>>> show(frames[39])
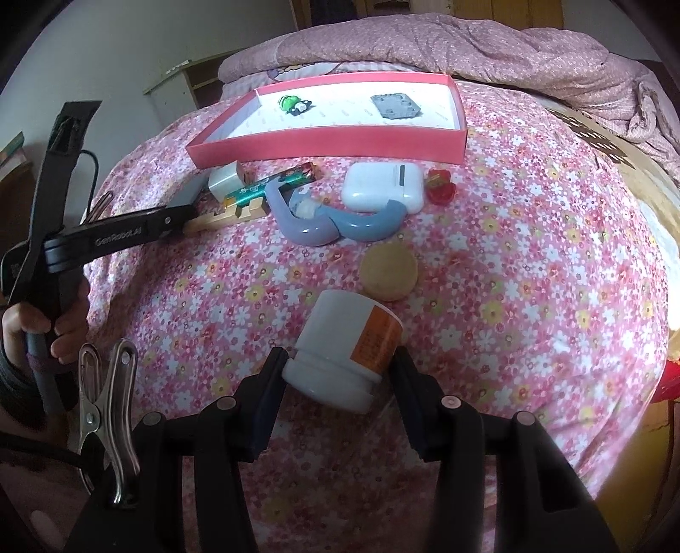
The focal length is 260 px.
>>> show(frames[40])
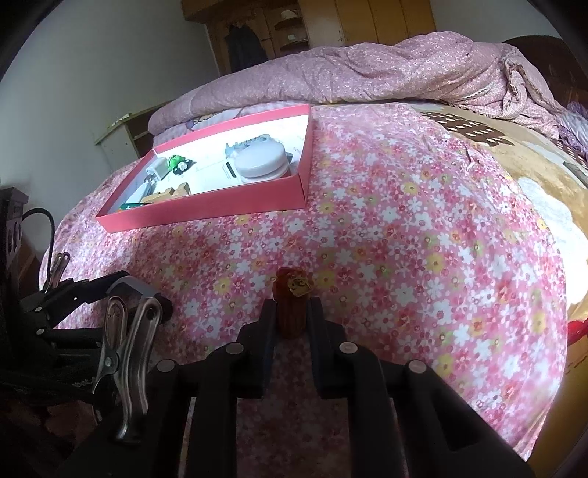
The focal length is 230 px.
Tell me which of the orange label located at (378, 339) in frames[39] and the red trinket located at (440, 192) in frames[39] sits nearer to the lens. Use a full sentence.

The nearer to the camera, of the orange label located at (378, 339) in frames[39] and the red trinket located at (440, 192) in frames[39], is the orange label.

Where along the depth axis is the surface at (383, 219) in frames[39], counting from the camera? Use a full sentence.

The z-distance from the camera to the surface at (383, 219) in frames[39] is 14.6 cm.

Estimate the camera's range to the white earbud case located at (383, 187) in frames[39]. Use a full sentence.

The camera depth at the white earbud case located at (383, 187) in frames[39] is 15.5 cm.

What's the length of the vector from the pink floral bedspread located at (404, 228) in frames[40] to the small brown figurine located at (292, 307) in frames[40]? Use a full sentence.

The distance of the pink floral bedspread located at (404, 228) in frames[40] from the small brown figurine located at (292, 307) in frames[40] is about 9.0 cm.

